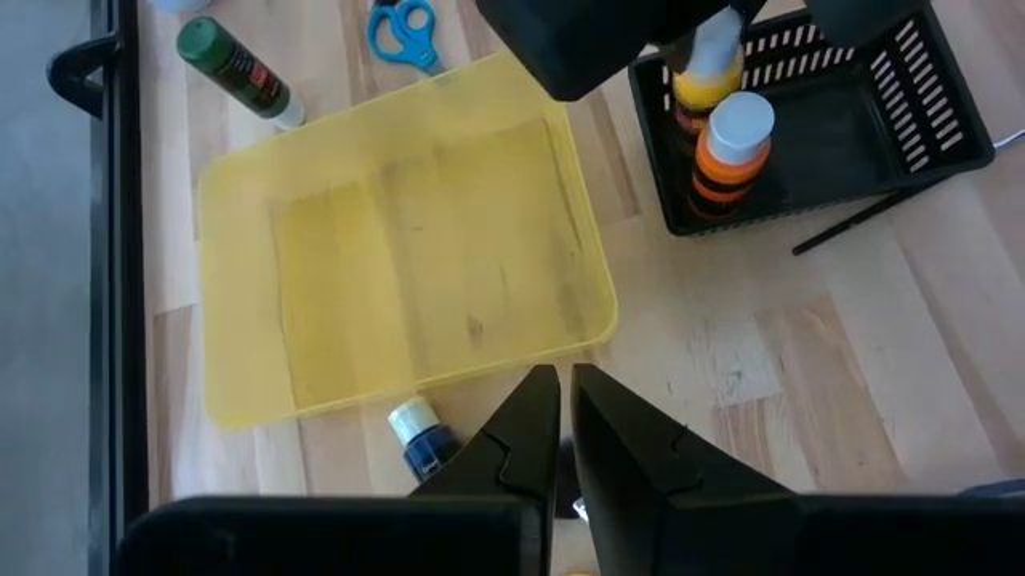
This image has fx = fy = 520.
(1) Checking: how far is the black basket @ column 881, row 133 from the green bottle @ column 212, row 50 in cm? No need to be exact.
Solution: 42 cm
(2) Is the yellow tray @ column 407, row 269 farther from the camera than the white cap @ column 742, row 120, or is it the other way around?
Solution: the yellow tray
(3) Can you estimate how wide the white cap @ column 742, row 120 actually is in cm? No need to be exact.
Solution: 3 cm
